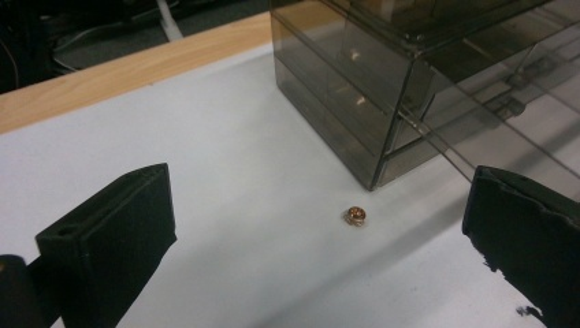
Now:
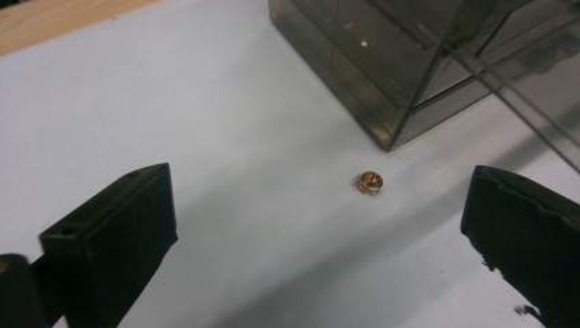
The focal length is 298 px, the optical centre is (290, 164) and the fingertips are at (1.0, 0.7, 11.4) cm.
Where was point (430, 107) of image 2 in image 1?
[397, 156]
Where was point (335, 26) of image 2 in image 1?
[324, 93]
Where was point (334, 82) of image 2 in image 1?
[327, 135]
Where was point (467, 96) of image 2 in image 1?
[423, 151]
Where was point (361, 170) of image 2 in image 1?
[349, 206]
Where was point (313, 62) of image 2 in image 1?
[310, 119]
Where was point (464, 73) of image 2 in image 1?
[416, 133]
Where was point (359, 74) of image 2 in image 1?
[344, 130]
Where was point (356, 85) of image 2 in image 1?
[344, 138]
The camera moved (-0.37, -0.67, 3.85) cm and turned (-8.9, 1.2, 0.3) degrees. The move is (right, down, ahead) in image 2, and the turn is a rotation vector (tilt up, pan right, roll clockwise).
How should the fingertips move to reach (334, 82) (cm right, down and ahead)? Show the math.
Match in image 1: (327, 135)
Lens distortion: small
Without the rotation = (327, 135) rotated by (8.9, -1.2, -0.3) degrees = (321, 87)
Disparity in x = 321 − 334 = -13 px
Pixels from centre = 321 − 290 = 31 px
Depth = (focal length × move right − pixels from centre × move ahead) ÷ disparity = (298 × (-0.37) − 31 × 3.85) ÷ (-13) = (-110.26 − 119.35) ÷ (-13) = -229.61 ÷ (-13) = 17.7 cm
Right of the camera = (x − centre x) × depth ÷ focal length = (334 − 290) × 17.7 ÷ 298 = 2.6 cm
Down from the camera = (y − centre y) × depth ÷ focal length = (82 − 164) × 17.7 ÷ 298 = -4.9 cm
From the fingertips = (right, down, depth) − fingertips = (2.6, -4.9, 17.7) − (1.0, 0.7, 11.4) = (1.6, -5.6, 6.3) cm
Would closing now pinch that exact spot? no
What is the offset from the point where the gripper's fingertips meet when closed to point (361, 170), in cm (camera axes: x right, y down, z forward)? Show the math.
Match in image 1: (349, 206)
Lens distortion: small
Without the rotation = (349, 206) rotated by (8.9, -1.2, -0.3) degrees = (342, 159)
Disparity in x = 342 − 361 = -19 px
Pixels from centre = 342 − 290 = 52 px
Depth = (focal length × move right − pixels from centre × move ahead) ÷ disparity = (298 × (-0.37) − 52 × 3.85) ÷ (-19) = (-110.26 − 200.2) ÷ (-19) = -310.46 ÷ (-19) = 16.3 cm
Right of the camera = (x − centre x) × depth ÷ focal length = (361 − 290) × 16.3 ÷ 298 = 3.9 cm
Down from the camera = (y − centre y) × depth ÷ focal length = (170 − 164) × 16.3 ÷ 298 = 0.3 cm
From the fingertips = (right, down, depth) − fingertips = (3.9, 0.3, 16.3) − (1.0, 0.7, 11.4) = (2.9, -0.4, 4.9) cm
Would closing now pinch that exact spot? no
